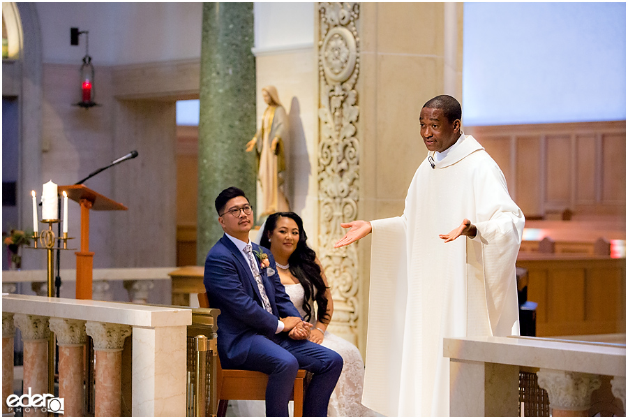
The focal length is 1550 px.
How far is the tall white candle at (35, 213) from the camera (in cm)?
825.0
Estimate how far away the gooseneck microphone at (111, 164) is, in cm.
932.0
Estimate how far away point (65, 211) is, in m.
8.20
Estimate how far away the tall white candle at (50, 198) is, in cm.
838.3
